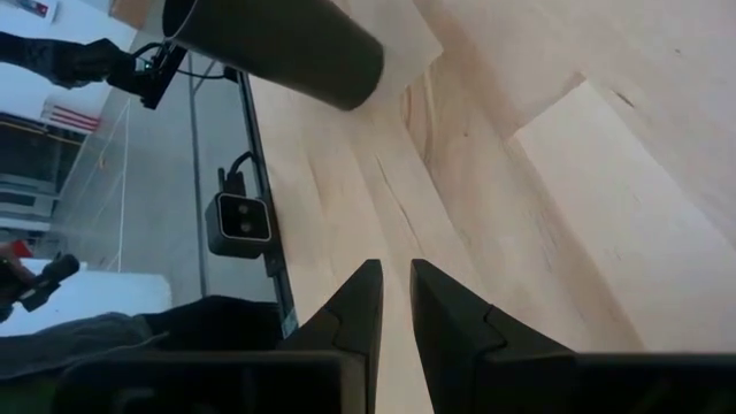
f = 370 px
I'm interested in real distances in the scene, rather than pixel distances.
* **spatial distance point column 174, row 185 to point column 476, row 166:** 286.2 cm.
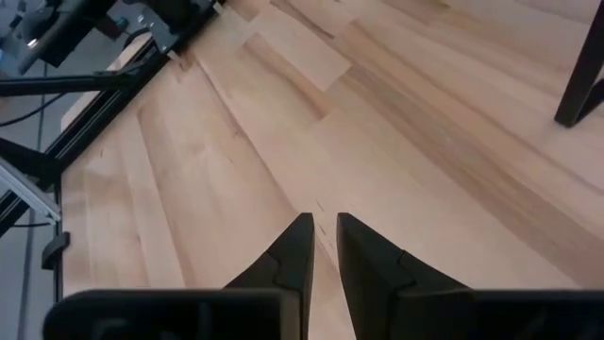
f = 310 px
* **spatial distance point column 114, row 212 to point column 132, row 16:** 49.7 cm.
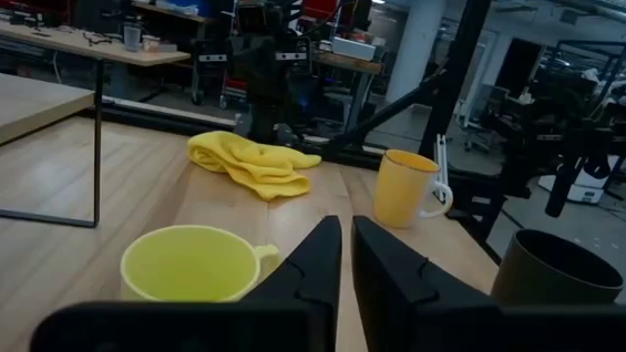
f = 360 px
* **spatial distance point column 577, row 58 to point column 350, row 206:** 538.0 cm.
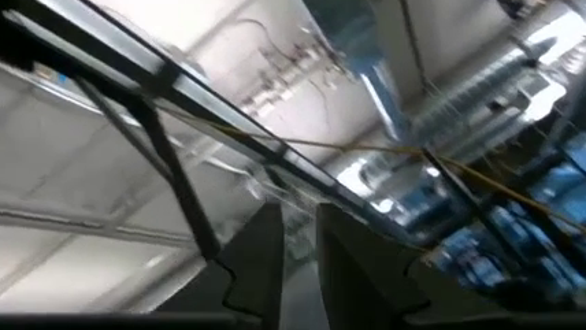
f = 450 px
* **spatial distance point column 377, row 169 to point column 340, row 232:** 514.5 cm.
